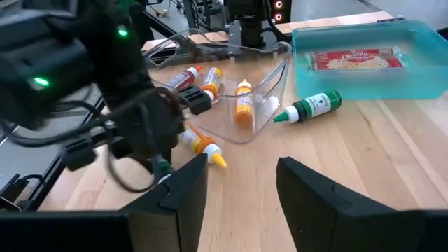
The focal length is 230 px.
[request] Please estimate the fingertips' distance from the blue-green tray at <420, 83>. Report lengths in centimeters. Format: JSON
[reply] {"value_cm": 41.5}
